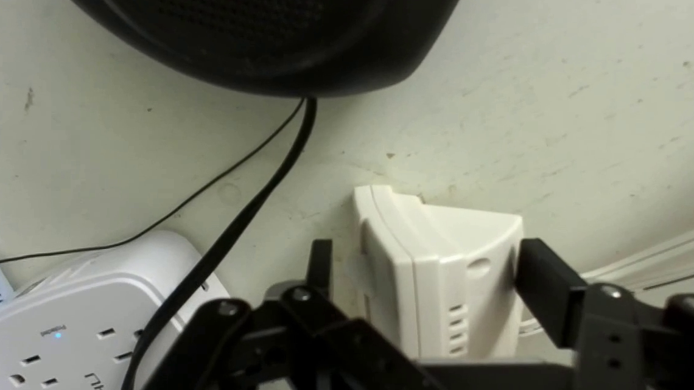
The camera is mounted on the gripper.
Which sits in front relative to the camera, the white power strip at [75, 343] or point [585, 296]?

Point [585, 296].

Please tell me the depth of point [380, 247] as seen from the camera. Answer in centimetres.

14.4 cm.

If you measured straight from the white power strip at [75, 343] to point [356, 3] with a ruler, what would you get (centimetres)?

16.8 cm.

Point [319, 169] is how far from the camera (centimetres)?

19.1 cm.

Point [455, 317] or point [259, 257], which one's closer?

Point [455, 317].

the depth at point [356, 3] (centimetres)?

12.5 cm.

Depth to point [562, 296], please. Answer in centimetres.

13.0 cm.

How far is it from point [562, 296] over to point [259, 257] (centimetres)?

13.0 cm.

